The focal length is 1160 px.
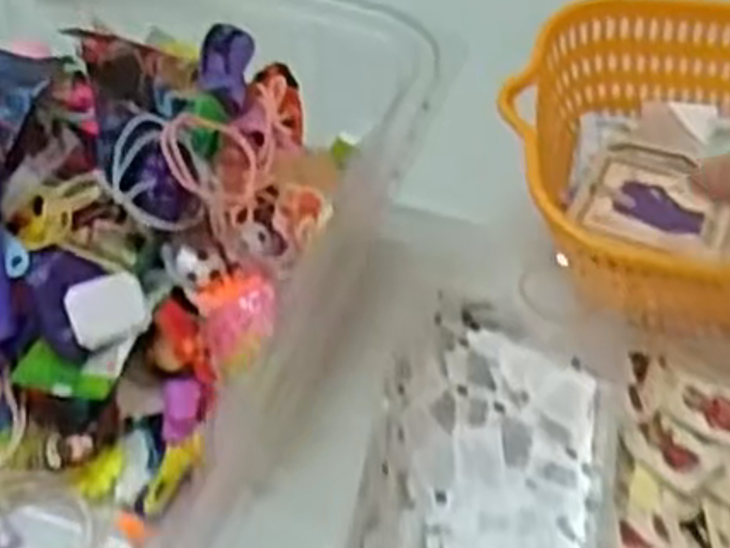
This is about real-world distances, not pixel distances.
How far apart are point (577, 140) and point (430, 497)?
246mm

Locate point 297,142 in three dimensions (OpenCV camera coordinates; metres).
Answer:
(-0.033, -0.066, 0.575)

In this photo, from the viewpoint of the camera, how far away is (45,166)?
0.53 meters

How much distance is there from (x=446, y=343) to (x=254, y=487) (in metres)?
0.11

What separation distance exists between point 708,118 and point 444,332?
0.23 meters

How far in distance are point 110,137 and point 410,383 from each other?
177mm

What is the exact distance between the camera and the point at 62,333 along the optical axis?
518mm

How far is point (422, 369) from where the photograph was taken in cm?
53.6

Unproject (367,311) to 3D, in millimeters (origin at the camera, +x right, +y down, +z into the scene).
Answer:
(1, 16, 519)

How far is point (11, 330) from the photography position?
52.5cm

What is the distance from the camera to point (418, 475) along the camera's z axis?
0.52 m

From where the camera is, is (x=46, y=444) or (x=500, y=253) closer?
(x=46, y=444)

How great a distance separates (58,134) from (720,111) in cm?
37.4

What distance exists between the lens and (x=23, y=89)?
0.52 metres

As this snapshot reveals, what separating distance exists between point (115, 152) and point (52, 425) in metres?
0.13

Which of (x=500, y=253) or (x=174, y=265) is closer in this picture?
(x=174, y=265)

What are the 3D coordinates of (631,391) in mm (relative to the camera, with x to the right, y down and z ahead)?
(128, 56, 554)

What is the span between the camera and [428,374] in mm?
537

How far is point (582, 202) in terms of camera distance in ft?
2.06

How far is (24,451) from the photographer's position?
21.04 inches
